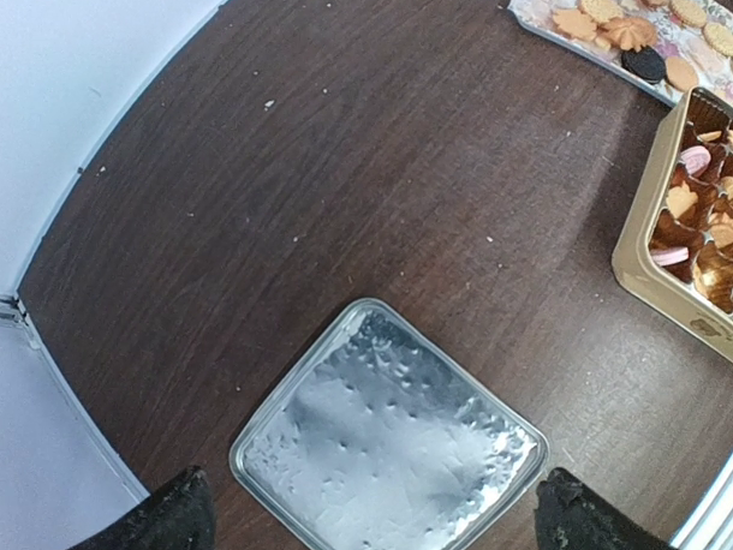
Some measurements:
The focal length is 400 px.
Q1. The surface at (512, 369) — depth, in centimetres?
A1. Close to 27.5cm.

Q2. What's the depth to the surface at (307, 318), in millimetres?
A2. Around 310mm.

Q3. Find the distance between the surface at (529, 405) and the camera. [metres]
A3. The surface at (529, 405) sits about 0.268m away.

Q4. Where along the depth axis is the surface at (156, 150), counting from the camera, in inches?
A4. The depth is 14.7in.

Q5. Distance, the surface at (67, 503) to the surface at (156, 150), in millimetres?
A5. Somewhere around 366mm.

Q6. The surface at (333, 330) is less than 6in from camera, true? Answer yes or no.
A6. No

